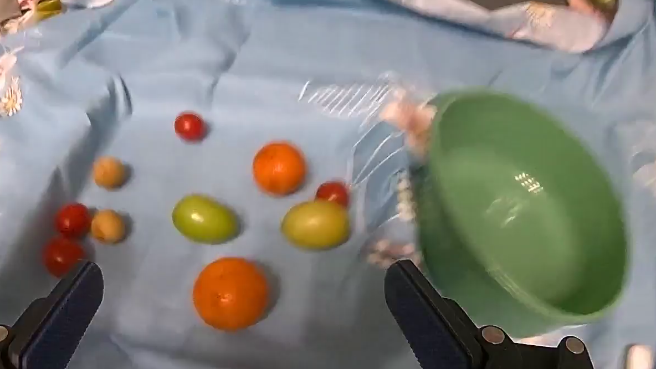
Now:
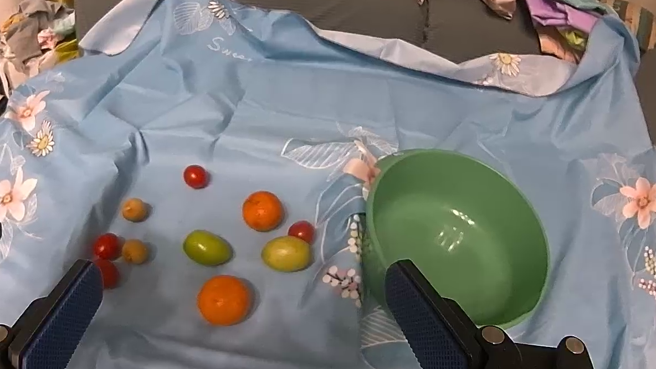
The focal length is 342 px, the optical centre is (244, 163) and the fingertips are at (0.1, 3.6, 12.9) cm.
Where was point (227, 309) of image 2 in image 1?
[236, 306]
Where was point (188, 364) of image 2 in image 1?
out of view
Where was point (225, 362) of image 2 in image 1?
out of view
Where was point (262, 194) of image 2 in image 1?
[280, 144]
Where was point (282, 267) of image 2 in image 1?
[310, 243]
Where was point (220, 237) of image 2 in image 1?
[223, 204]
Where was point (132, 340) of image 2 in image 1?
[103, 352]
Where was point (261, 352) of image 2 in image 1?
[288, 367]
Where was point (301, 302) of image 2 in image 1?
[340, 293]
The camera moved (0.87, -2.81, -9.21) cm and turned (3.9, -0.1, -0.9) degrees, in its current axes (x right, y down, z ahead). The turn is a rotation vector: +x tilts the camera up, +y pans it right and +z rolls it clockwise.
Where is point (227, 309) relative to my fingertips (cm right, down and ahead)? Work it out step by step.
Same point in image 1: (236, 306)
Lens distortion: too large to triangulate
Depth by eye ~ 26.6 cm
Right of the camera ~ -1.4 cm
Down from the camera ~ 12.1 cm
From the fingertips = (right, down, depth) - fingertips = (-1.4, 12.1, 26.6) - (0.1, 3.6, 12.9) = (-1.5, 8.5, 13.7) cm
Between the fingers? no
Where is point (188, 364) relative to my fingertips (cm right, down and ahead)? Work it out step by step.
Same point in image 1: out of view, so can't triangulate
Depth by eye ~ 24.1 cm
Right of the camera ~ -4.6 cm
Down from the camera ~ 16.4 cm
From the fingertips = (right, down, depth) - fingertips = (-4.6, 16.4, 24.1) - (0.1, 3.6, 12.9) = (-4.7, 12.8, 11.2) cm
Between the fingers? no
